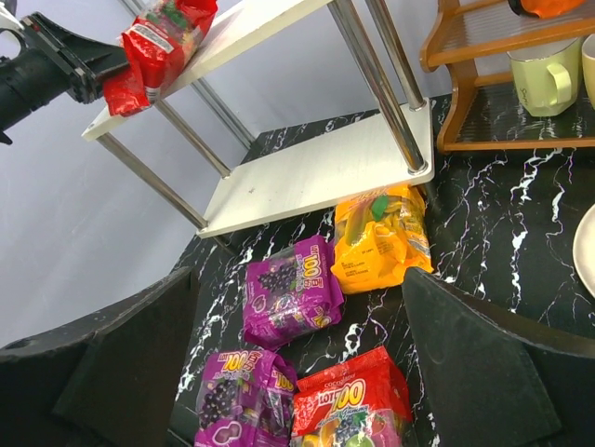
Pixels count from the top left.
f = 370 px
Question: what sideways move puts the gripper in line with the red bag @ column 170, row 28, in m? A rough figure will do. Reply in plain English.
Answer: Best guess: 0.16m left.

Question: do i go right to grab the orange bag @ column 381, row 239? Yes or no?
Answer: yes

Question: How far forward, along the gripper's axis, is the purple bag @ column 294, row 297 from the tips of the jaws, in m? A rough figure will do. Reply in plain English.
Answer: 0.17m along the approach axis.

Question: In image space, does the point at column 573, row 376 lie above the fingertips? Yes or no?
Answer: No.

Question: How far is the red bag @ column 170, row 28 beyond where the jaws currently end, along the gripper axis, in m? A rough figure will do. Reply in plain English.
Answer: 0.40m in the pointing direction.

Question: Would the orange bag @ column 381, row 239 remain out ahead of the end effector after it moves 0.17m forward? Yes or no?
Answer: yes

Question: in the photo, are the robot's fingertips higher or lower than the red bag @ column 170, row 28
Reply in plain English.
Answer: In the photo, the robot's fingertips appear lower than the red bag @ column 170, row 28.

